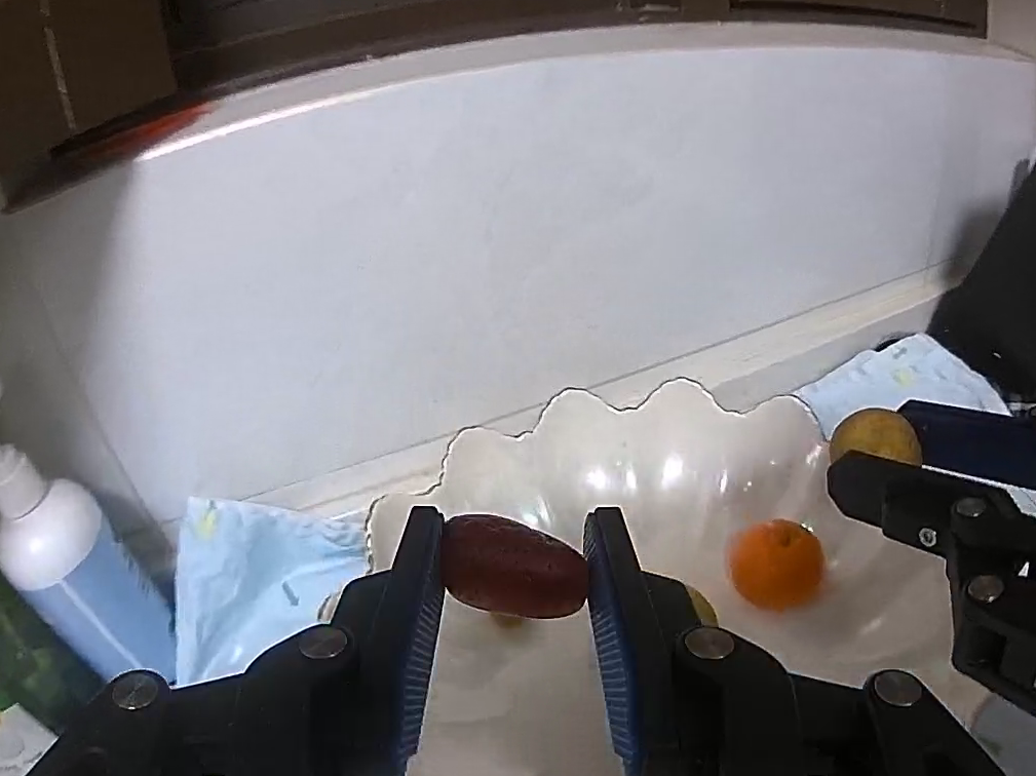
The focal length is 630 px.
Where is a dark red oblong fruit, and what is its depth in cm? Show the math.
Location: (513, 578)
Edges: (507, 616), (521, 522)
Apparent span = √((521 − 507)² + (616 − 522)²) = 95 px
Physical span ≈ 1.8 cm
Distance from the camera = focal length × physical span ÷ apparent span = 630 × 1.8 ÷ 95 = 11.9 cm
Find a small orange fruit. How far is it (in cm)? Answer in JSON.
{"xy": [774, 565], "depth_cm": 27.0}
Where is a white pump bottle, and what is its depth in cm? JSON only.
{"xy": [50, 539], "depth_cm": 21.1}
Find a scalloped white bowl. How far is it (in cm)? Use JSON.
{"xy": [624, 456], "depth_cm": 34.1}
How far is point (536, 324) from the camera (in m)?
0.332
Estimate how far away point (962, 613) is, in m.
0.084
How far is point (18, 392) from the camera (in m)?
0.235
